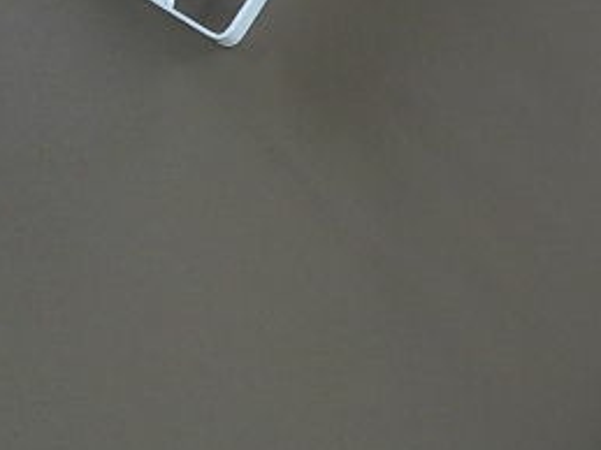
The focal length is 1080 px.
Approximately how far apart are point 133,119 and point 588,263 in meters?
0.166

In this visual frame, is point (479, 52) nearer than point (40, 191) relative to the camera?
Yes

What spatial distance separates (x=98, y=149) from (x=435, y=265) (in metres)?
0.125

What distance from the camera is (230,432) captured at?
1.245 feet

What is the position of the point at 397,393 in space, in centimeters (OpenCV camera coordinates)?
(3.3, 5.6, 36.9)

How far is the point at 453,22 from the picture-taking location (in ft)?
1.216

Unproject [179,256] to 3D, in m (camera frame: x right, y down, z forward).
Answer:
(-0.041, 0.010, 0.386)

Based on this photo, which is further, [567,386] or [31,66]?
[31,66]

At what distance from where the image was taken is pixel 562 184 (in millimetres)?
361

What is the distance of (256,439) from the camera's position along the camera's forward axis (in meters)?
0.378

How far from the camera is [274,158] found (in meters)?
0.381

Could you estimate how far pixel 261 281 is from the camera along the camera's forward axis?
380mm

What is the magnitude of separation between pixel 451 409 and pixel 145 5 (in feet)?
0.582

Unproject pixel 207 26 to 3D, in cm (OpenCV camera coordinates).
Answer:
(-3.3, -7.0, 38.7)

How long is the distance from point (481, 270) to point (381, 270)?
0.034 m

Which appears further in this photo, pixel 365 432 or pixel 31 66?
pixel 31 66

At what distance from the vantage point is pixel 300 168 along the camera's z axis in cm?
37.9

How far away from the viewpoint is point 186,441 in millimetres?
382

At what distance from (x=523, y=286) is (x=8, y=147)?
7.37 inches

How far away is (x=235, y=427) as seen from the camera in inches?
14.93

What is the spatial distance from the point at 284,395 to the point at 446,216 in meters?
0.081
